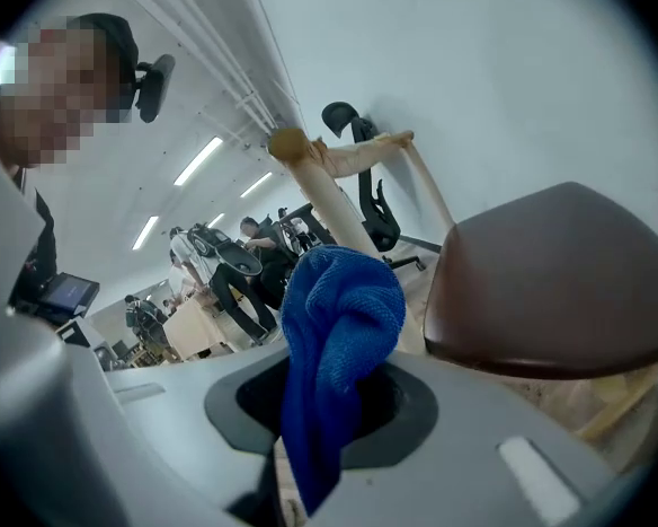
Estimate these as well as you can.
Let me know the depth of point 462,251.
Approximately 0.272 meters.
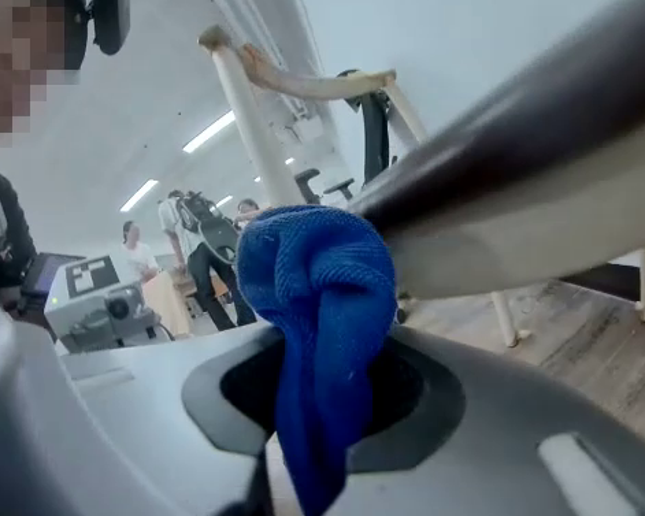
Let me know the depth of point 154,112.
Approximately 2.316 meters.
